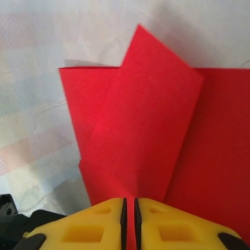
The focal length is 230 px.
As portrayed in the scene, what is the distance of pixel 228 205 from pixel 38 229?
0.056m

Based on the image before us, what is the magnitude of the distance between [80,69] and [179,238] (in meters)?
0.076

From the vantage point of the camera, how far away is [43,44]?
0.385ft

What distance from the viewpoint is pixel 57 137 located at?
145 millimetres

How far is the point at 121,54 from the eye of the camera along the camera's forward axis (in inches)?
3.16

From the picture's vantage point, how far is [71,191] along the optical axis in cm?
16.0

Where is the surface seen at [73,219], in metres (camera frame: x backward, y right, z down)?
(-0.071, -0.016, 0.030)

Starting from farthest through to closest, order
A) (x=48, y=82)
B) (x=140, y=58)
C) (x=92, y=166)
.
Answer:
1. (x=48, y=82)
2. (x=92, y=166)
3. (x=140, y=58)

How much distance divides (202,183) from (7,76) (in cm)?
16.1

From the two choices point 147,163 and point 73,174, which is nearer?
point 147,163

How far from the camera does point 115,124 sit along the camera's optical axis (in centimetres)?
8.4

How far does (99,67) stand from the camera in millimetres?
91

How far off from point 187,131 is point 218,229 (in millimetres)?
29

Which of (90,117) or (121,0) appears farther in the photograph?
(90,117)

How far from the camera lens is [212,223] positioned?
6.7 cm

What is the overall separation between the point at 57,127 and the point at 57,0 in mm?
71

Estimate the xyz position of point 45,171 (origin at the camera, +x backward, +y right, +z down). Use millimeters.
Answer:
(-185, -64, 38)

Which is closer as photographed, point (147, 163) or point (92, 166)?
point (147, 163)

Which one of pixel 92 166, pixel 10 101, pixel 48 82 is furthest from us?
pixel 10 101

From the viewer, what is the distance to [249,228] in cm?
6.5

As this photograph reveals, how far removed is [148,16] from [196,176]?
0.167 ft

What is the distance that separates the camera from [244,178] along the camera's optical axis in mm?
61

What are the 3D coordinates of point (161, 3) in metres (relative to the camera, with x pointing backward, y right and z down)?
(-0.063, 0.010, -0.034)
